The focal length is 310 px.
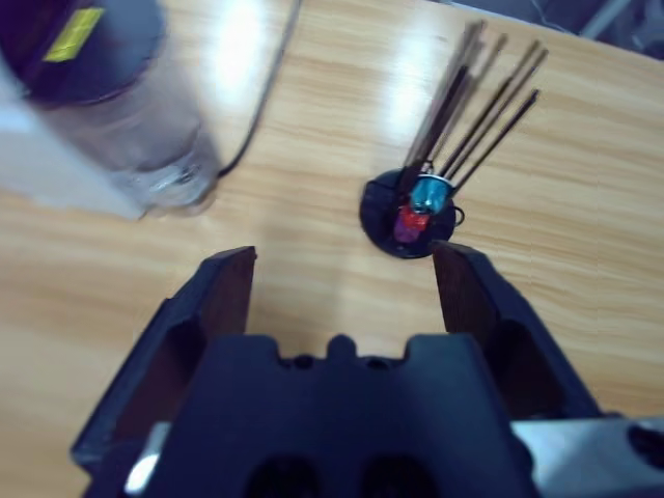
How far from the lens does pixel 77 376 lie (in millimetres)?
285

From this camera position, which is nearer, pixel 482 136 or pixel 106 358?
pixel 106 358

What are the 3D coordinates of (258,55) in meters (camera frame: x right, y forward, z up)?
(-0.108, 0.405, 0.275)

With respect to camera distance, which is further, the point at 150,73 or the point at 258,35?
the point at 258,35

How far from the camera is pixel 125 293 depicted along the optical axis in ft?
1.02

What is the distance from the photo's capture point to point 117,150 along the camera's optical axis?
0.22 metres

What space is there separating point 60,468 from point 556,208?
22.98 inches

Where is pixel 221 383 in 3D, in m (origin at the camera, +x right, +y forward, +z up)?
(-0.022, 0.056, -0.022)

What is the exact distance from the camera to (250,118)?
0.38 m

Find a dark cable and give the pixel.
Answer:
(260, 104)

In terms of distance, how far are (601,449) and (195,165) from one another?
32.2 centimetres

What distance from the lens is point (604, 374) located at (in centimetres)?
32.5

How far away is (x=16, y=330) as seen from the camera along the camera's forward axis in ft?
0.95

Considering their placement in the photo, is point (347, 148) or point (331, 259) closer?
point (331, 259)

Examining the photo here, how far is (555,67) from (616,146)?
0.473 ft

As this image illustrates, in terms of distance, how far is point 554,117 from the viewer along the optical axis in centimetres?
41.4

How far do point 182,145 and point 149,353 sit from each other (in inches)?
9.29

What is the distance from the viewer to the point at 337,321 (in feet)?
1.05
